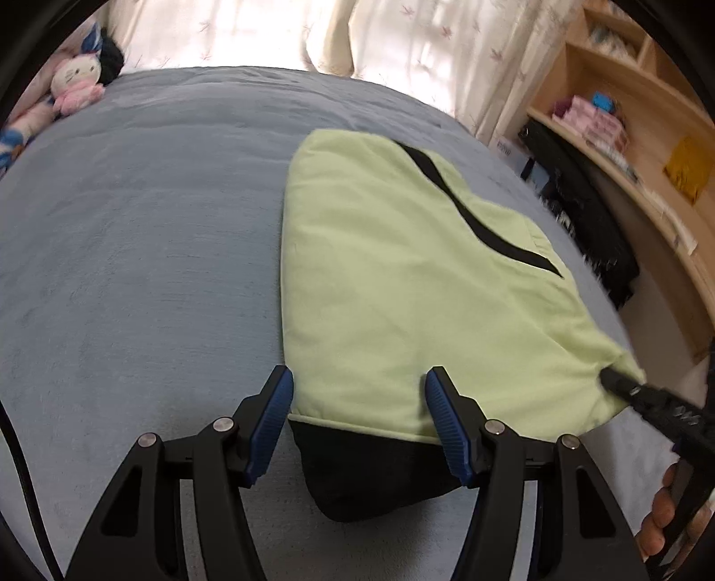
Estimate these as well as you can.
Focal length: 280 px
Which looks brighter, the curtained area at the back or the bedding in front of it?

The curtained area

Can you measure pixel (x=384, y=133) to the blue-grey bed cover at (x=134, y=245)?

18.6 inches.

Ranking the blue-grey bed cover at (x=134, y=245) and pixel (x=303, y=425) by distance from the camera, which comes out farther?

The blue-grey bed cover at (x=134, y=245).

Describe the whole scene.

A light green garment with black trim lies on a bed with a blue-grey cover, and black gripper fingers with blue pads are in front of it. At the right, a hand holds a second black tool that is pulling at the garment's edge. Plush toys, pale patterned curtains and wooden shelves are in the background.

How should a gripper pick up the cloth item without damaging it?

Pinch a fold gently and lift slowly

